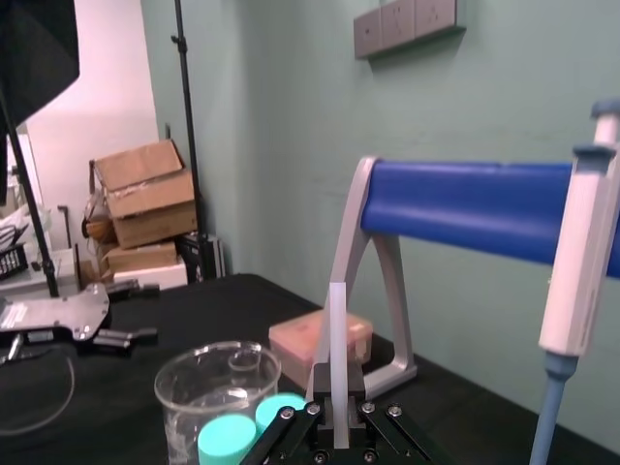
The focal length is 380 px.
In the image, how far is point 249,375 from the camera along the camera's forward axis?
13.00 inches

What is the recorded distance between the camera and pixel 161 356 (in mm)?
550

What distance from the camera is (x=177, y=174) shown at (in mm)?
1867

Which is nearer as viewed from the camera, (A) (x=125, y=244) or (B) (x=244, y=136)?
(B) (x=244, y=136)

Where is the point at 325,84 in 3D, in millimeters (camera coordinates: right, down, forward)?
(30, -417, 1030)

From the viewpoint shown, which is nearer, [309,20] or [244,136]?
[309,20]

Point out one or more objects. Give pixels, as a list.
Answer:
- rod [336, 340]

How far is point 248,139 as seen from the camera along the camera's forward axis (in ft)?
4.795

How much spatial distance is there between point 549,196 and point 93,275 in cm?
265.2

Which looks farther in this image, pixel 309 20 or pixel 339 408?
pixel 309 20

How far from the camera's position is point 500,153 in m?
0.661

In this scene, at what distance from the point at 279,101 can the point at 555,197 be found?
110.3 cm

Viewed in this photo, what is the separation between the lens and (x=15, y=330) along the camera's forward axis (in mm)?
374

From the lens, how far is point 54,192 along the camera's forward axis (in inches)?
93.44

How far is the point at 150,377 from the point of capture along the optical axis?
0.501 metres

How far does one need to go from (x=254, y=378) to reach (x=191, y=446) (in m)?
0.080

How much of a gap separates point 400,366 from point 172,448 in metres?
0.295

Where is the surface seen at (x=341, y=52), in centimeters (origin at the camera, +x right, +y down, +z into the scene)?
(7.0, -46.7, 95.4)
